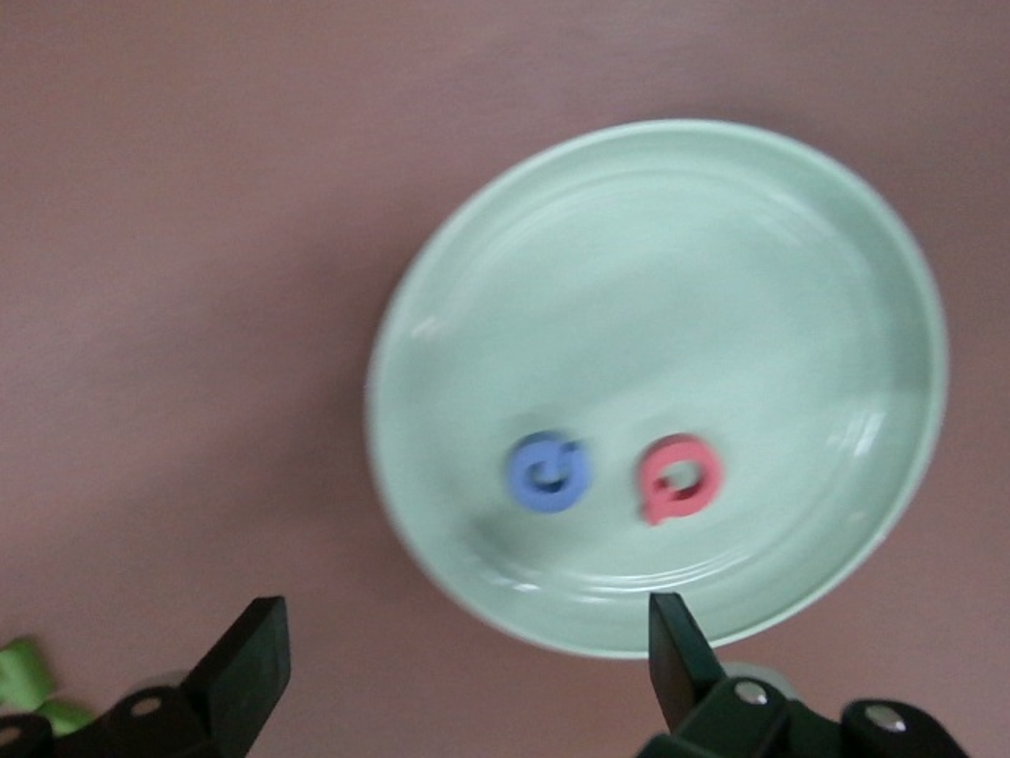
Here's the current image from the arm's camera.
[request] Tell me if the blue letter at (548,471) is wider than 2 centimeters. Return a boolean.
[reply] true
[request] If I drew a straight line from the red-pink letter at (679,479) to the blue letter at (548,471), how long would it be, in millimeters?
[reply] 53 millimeters
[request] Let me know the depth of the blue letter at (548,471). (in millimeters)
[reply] 233 millimeters
